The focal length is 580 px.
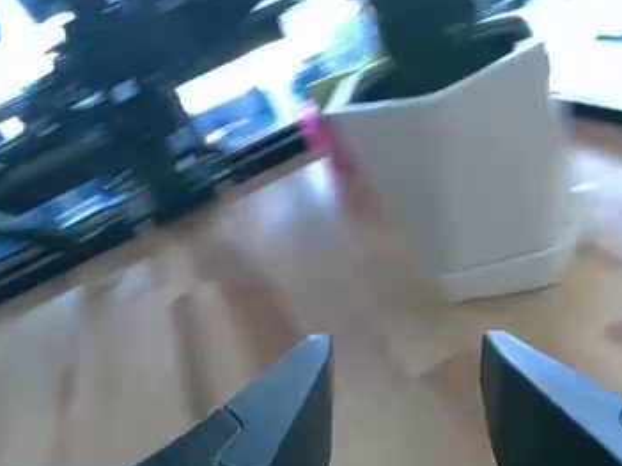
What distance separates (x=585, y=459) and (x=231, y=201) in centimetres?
63.7

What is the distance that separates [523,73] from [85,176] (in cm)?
60.5

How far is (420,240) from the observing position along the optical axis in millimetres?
353

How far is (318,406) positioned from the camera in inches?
3.25

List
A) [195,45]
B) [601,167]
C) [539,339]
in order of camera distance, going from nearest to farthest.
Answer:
1. [539,339]
2. [601,167]
3. [195,45]

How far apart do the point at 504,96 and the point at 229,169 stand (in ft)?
1.589

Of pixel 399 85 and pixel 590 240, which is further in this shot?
pixel 590 240

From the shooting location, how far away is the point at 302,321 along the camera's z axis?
409 mm

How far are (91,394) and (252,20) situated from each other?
0.400 meters

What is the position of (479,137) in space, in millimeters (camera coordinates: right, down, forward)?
(86, -48, 289)

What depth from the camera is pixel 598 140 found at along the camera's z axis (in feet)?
1.515

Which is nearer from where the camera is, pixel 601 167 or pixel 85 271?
pixel 601 167

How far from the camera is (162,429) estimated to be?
1.206 ft

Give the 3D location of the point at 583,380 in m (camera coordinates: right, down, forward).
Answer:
(0.040, 0.021, 0.080)

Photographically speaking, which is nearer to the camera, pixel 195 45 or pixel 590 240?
pixel 590 240

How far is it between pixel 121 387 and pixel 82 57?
37.4 centimetres

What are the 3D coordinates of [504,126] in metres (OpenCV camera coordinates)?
(0.099, -0.054, 0.290)

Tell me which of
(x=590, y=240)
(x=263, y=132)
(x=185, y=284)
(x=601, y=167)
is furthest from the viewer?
(x=263, y=132)

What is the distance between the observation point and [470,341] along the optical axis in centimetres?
32.1

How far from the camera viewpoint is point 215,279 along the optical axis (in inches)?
20.67

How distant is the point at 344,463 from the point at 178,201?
1.603ft

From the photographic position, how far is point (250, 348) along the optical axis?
1.334 ft

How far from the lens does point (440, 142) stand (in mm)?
288
